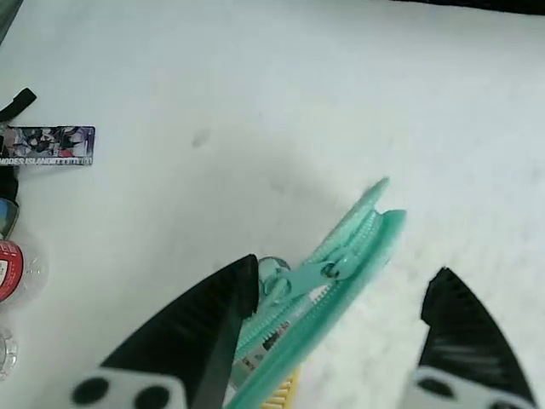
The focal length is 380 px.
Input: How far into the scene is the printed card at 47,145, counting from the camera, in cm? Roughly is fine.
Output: Roughly 46 cm from the viewpoint.
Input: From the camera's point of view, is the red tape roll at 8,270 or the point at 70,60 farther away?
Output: The point at 70,60 sits farther back.
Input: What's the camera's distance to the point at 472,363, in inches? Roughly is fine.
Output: I'd estimate 3 in.
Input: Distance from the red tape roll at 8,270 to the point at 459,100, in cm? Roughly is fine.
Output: About 47 cm apart.
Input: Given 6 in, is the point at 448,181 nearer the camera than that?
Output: No
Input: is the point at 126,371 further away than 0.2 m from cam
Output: No
